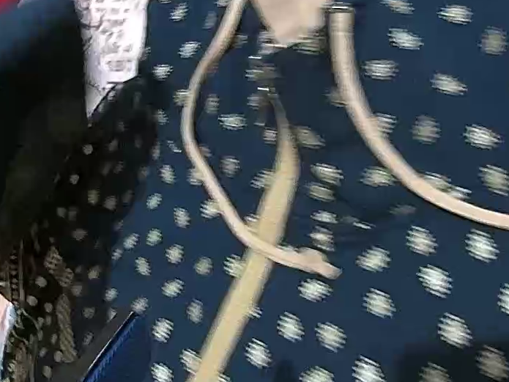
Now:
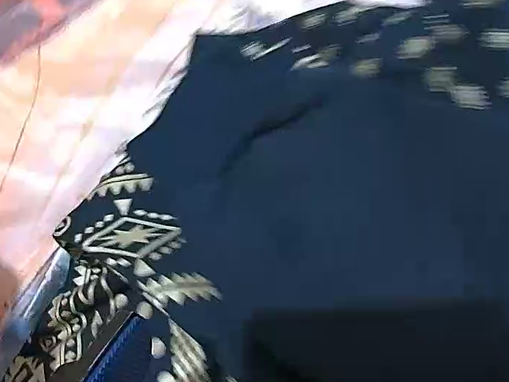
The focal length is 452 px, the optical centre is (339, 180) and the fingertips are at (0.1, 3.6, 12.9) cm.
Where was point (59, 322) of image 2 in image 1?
[13, 348]
